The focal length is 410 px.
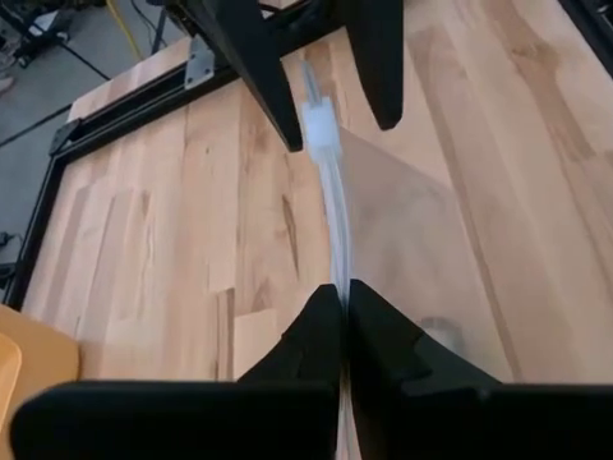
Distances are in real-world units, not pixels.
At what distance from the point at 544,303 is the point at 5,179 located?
354.7cm

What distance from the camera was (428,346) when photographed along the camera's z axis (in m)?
0.070

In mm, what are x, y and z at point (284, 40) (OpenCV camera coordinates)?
(-30, -253, 553)

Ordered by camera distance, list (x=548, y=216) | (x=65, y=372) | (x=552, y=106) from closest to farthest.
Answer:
(x=548, y=216)
(x=552, y=106)
(x=65, y=372)

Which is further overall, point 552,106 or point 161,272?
point 161,272

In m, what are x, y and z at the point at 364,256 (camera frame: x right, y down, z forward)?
(0.051, 0.023, 0.367)

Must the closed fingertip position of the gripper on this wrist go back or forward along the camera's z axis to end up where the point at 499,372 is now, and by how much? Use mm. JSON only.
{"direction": "forward", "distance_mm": 169}

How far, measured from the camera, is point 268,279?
15.82 inches

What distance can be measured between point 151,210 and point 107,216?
0.086m

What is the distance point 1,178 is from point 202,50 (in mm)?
3116

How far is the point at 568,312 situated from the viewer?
0.277m

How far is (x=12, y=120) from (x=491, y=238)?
4.160 metres

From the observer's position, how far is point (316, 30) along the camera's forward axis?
0.541 meters

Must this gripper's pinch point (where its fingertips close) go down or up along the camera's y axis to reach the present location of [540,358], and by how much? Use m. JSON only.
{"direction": "down", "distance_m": 0.065}

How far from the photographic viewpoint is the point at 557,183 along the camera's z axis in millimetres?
321

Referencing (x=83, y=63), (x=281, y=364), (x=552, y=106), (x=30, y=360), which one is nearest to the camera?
(x=281, y=364)

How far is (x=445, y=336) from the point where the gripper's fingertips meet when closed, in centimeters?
22.4

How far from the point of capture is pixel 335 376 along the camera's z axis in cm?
6.2

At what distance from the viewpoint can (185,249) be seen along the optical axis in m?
0.475

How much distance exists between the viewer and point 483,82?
397 mm

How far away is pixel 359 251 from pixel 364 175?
0.268 ft

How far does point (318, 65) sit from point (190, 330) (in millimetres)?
352

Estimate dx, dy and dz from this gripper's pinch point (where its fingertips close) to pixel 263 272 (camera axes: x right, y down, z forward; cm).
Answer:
(-5.1, 2.2, 29.8)

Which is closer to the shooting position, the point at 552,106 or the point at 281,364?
the point at 281,364

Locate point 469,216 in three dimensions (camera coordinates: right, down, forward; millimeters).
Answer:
(133, -11, 340)

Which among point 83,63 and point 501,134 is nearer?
point 501,134

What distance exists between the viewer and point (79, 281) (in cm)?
53.7
